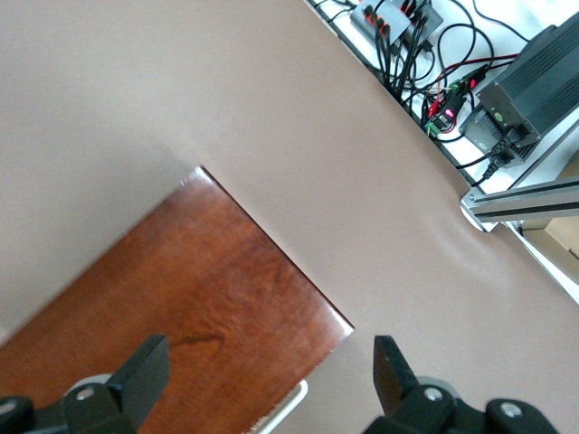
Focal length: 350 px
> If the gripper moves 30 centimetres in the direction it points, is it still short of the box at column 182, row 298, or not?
no
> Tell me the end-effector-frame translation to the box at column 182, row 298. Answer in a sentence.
It's 11.2 centimetres left, 4.3 centimetres down and 21.9 centimetres forward in the gripper's frame.
